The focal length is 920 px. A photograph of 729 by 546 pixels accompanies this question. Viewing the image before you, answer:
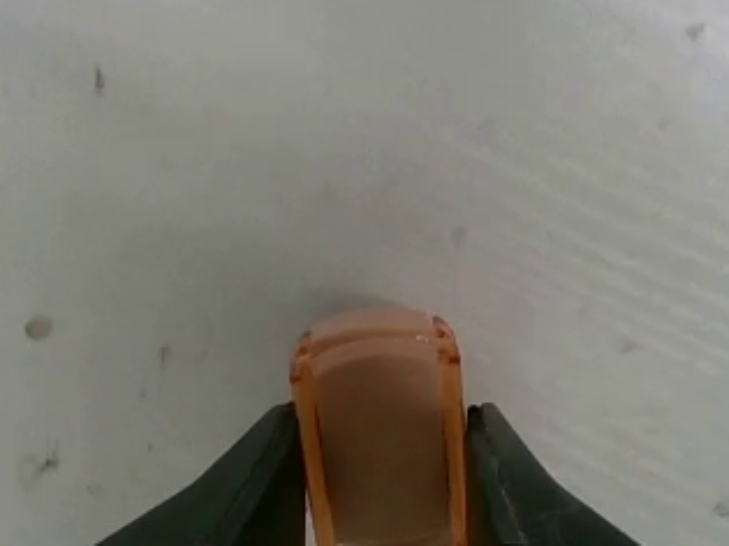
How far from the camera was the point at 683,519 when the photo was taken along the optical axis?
0.158 meters

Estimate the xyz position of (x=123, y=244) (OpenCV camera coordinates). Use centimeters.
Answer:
(-4.2, -0.5, 16.5)

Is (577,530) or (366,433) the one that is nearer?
(577,530)

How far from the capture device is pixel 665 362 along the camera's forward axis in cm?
15.4

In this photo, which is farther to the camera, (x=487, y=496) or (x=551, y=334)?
(x=551, y=334)

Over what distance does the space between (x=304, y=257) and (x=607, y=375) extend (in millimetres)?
56

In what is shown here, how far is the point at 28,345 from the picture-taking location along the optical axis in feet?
0.562

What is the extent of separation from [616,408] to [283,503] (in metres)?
0.070

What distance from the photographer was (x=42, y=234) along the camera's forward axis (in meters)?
0.167

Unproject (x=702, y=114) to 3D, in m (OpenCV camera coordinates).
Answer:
(0.055, -0.026, 0.146)

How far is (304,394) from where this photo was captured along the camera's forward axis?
0.441ft

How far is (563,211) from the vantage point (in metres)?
0.152

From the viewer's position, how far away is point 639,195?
0.150 m

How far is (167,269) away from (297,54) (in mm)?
44

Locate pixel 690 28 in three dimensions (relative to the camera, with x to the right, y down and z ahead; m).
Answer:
(0.052, -0.039, 0.144)

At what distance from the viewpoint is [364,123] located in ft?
0.507

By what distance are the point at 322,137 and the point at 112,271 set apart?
1.78 inches

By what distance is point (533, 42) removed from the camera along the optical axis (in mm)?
148

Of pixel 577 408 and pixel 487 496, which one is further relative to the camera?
pixel 577 408

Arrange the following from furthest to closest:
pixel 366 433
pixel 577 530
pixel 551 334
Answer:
pixel 551 334
pixel 366 433
pixel 577 530

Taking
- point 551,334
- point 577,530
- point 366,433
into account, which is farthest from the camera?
point 551,334

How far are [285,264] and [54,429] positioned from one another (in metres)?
0.055

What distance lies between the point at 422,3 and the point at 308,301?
0.054 metres
